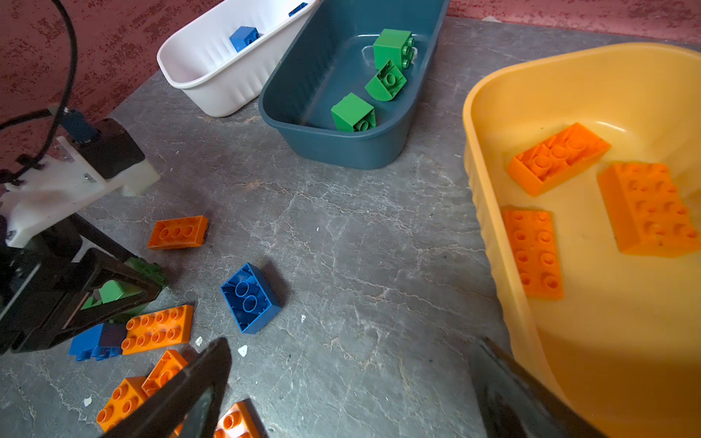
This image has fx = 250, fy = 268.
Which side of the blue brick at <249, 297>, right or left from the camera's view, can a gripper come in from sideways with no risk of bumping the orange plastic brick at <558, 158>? Left.
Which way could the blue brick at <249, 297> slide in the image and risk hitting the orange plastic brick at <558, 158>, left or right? Right.
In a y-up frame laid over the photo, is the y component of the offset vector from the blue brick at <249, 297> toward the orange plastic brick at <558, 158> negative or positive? Positive.
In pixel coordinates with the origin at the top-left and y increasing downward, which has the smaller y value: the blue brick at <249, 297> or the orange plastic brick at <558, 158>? The orange plastic brick.
